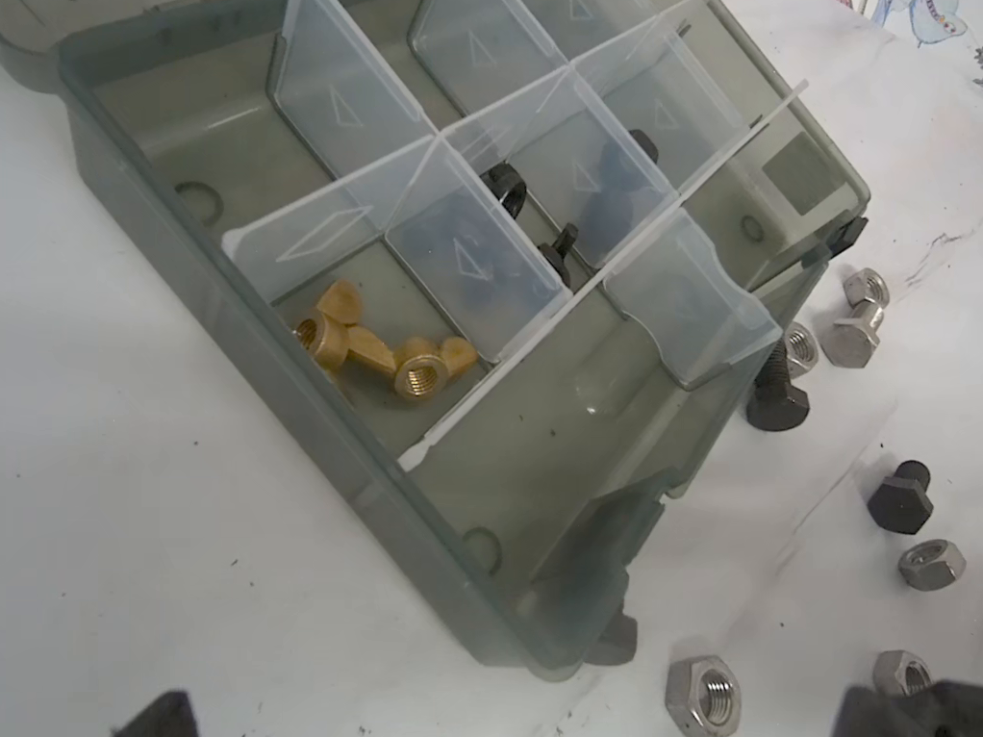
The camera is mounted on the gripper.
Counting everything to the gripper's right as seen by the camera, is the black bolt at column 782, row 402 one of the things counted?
Yes.
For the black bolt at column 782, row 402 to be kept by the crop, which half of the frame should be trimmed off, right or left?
Left.
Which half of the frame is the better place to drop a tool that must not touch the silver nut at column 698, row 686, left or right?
Left.
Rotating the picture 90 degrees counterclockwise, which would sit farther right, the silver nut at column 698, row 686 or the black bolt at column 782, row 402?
The silver nut.
